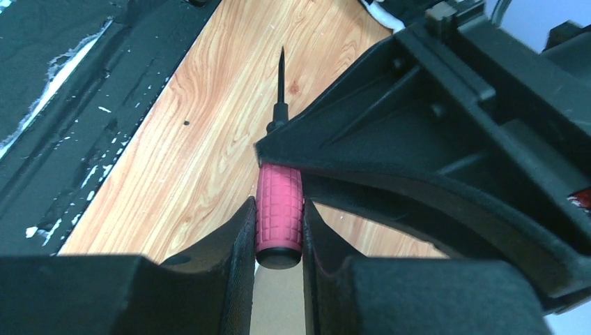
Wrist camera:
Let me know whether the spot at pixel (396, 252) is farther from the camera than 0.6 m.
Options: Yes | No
No

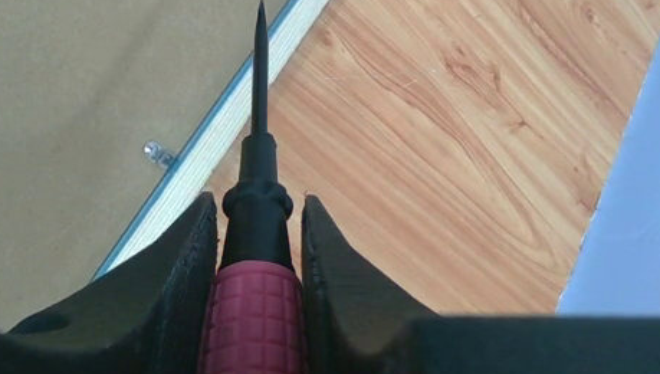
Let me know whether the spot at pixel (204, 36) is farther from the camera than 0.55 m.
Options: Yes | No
No

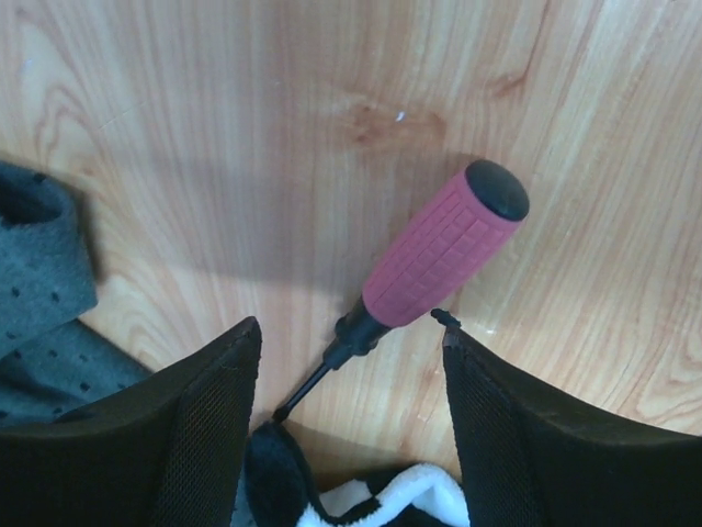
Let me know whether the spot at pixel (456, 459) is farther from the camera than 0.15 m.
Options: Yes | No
Yes

